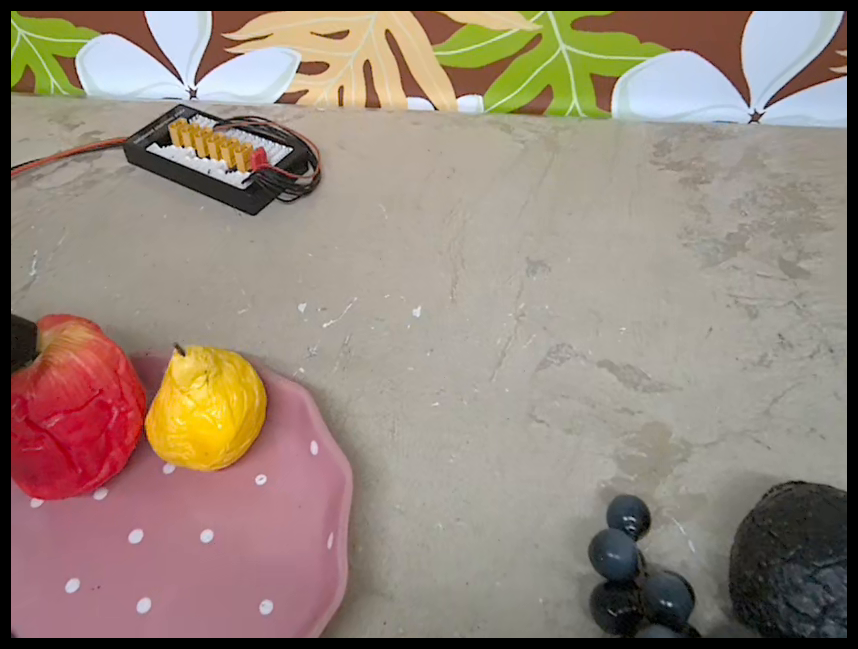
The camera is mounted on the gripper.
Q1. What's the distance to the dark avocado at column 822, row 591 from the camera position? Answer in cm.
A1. 23.7

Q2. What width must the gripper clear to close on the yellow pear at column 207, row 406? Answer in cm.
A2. 5.0

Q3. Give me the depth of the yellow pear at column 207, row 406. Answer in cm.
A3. 30.5

